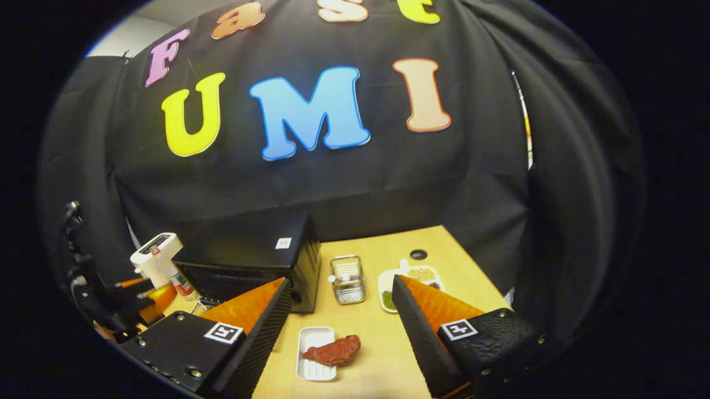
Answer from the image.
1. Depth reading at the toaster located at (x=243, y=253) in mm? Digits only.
360
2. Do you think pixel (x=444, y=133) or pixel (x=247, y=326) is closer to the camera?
pixel (x=247, y=326)
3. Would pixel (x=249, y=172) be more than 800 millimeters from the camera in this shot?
No
